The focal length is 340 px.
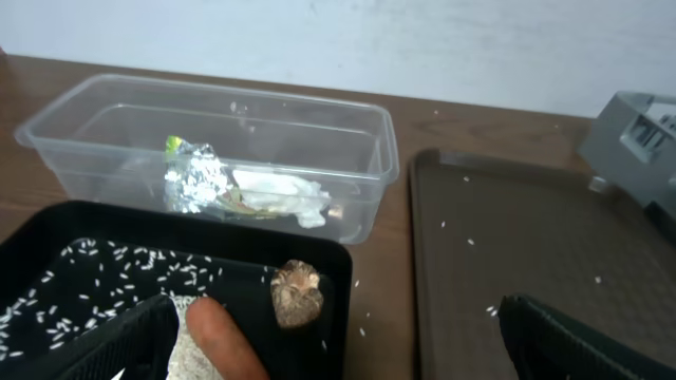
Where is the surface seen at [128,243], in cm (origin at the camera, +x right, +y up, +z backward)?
(-20.3, -5.0, -32.5)

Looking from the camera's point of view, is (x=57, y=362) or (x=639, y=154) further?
(x=639, y=154)

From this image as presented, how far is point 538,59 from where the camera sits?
58.9 cm

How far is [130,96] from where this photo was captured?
378mm

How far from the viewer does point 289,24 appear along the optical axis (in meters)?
0.553

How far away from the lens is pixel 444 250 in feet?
1.177

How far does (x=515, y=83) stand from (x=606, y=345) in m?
0.655

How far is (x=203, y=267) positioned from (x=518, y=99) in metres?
0.612

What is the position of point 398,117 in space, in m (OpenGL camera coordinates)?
(0.097, 0.121, -0.571)

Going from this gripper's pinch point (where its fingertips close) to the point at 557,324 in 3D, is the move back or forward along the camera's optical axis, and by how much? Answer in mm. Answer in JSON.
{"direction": "back", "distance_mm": 21}

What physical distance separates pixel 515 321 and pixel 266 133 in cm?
35.3

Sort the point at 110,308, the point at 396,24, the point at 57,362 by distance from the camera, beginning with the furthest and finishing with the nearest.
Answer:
1. the point at 396,24
2. the point at 110,308
3. the point at 57,362

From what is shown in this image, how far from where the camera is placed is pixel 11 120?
17.73 inches

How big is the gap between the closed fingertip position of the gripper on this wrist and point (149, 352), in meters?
0.048

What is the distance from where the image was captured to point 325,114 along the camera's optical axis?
1.258 ft

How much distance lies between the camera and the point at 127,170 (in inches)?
11.41

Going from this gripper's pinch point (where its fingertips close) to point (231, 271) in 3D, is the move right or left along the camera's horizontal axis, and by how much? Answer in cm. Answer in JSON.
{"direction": "left", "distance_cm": 9.9}

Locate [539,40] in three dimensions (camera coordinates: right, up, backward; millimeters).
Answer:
(333, 252, -570)

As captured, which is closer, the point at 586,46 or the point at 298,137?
the point at 298,137

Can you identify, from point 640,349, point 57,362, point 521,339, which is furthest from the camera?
point 640,349

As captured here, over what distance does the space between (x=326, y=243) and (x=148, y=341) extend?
0.729 ft

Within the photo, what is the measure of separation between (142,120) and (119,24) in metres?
0.279

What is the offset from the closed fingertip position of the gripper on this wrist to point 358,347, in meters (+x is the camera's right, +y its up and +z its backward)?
(0.016, -0.093, -0.180)

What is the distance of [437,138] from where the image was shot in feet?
1.756

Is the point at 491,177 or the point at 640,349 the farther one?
the point at 491,177

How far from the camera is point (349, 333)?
11.16 inches

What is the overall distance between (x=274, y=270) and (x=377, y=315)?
0.102 metres
